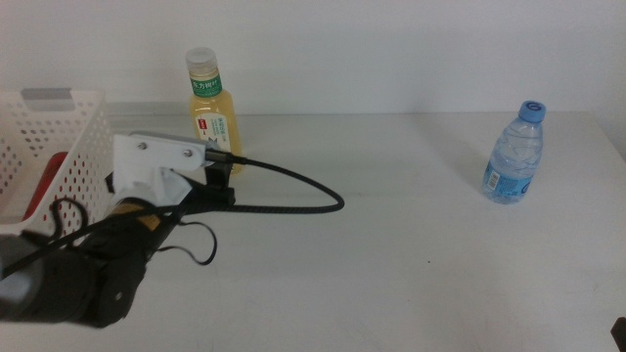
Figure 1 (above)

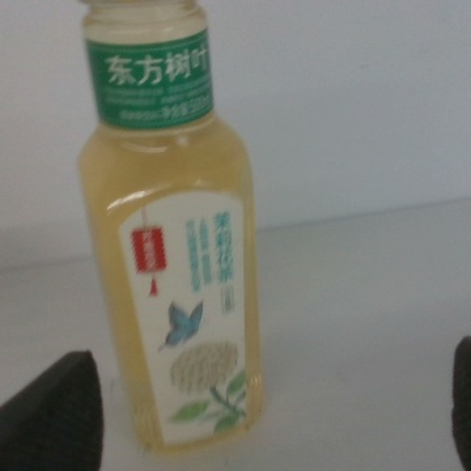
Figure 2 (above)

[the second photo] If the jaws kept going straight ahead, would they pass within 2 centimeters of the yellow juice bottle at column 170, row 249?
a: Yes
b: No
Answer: b: No
